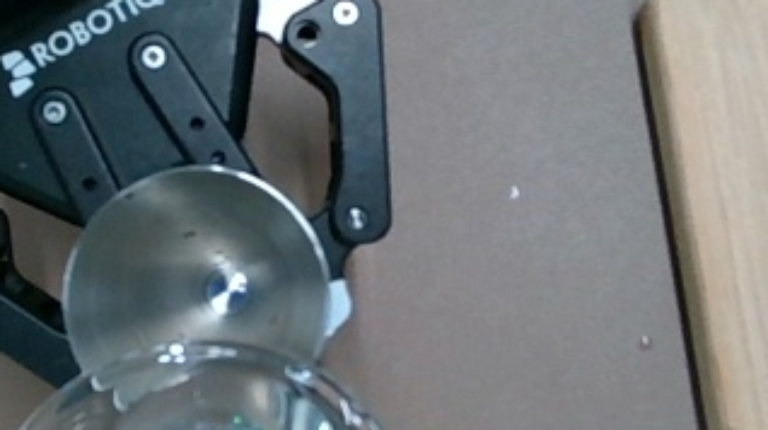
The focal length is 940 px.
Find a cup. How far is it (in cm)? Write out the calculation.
Pixel: (196, 291)
Edges: (69, 271), (324, 260)
Span in the image = √((324 − 69)² + (271 − 260)²) = 255 px
True span ≈ 4.3 cm
Depth = focal length × true span / span in the image = 940 × 4.3 / 255 = 15.9 cm
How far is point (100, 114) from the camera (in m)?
0.168
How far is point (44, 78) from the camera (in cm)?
16.7
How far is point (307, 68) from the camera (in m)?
0.188
